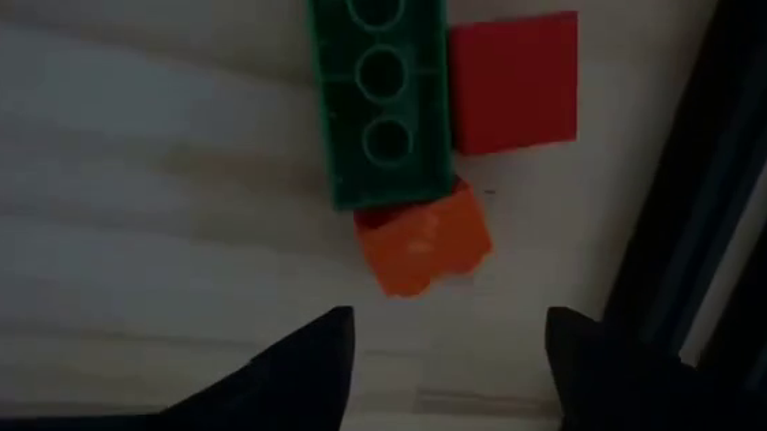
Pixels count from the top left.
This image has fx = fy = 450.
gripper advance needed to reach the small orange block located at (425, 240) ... 0.6 inches
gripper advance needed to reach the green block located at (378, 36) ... 0.8 inches
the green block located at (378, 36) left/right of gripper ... Left
